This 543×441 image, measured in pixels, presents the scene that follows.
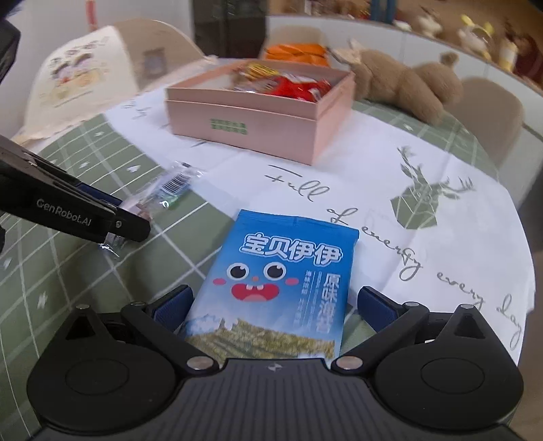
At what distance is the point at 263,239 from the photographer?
15.3 cm

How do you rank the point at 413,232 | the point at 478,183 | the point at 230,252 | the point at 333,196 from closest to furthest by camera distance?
the point at 230,252
the point at 413,232
the point at 333,196
the point at 478,183

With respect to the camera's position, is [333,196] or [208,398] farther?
[333,196]

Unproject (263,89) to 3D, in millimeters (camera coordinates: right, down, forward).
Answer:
(-13, -173, 274)

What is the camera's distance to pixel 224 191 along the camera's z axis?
22.1cm

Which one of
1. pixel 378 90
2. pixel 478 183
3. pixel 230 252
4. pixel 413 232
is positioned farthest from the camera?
pixel 378 90

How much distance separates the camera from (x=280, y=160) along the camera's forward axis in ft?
0.828

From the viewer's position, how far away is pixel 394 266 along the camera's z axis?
16.8cm

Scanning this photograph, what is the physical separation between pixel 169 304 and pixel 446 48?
4.235 feet

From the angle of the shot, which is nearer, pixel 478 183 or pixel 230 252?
pixel 230 252

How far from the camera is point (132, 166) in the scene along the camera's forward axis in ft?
0.838

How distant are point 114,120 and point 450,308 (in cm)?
52.6

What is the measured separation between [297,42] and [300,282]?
130.0cm

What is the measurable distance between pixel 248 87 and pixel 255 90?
19mm

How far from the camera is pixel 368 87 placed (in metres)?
0.368

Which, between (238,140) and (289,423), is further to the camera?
(238,140)

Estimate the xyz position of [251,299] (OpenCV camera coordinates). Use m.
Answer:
(-0.011, 0.035, 0.127)

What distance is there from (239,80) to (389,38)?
0.995 meters

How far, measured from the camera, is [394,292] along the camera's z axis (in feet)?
0.505

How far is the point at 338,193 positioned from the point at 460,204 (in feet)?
0.463

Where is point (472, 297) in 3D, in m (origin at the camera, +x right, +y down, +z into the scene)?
(0.151, 0.051, 0.144)

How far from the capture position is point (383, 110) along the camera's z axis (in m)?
0.379

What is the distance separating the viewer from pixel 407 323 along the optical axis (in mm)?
74
